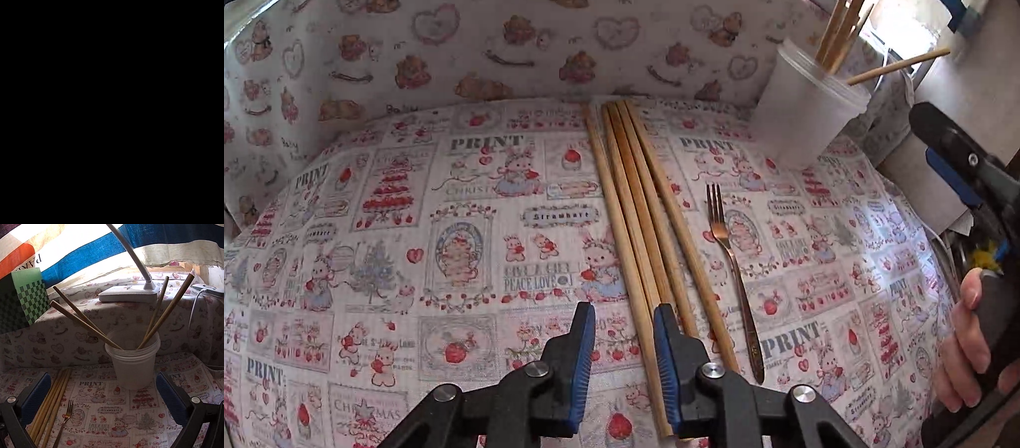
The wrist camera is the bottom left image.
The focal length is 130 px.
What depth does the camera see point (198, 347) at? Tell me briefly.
I'd say 29.4 cm.
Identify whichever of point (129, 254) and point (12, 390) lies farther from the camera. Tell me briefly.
Point (12, 390) is more distant.
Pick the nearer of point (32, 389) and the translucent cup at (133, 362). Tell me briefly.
The closer one is point (32, 389).
